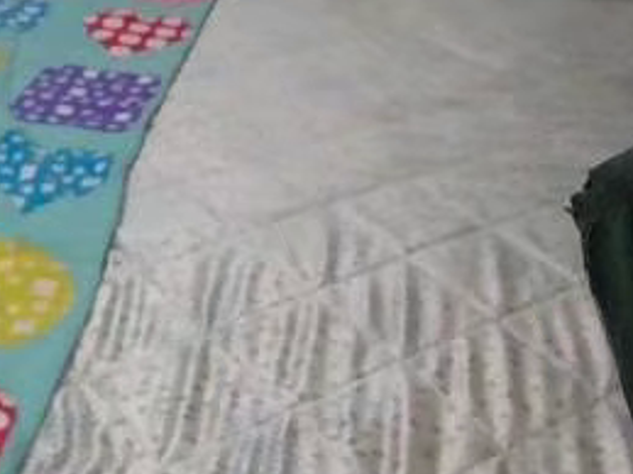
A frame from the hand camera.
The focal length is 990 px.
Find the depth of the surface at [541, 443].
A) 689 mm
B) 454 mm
A)
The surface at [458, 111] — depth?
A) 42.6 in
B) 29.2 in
A)
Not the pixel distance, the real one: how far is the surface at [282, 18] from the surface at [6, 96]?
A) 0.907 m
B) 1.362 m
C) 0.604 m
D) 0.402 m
D)
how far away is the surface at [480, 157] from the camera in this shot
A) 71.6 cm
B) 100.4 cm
B)
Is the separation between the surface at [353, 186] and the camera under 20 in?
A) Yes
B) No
B)
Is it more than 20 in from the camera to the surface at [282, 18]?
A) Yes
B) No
A)
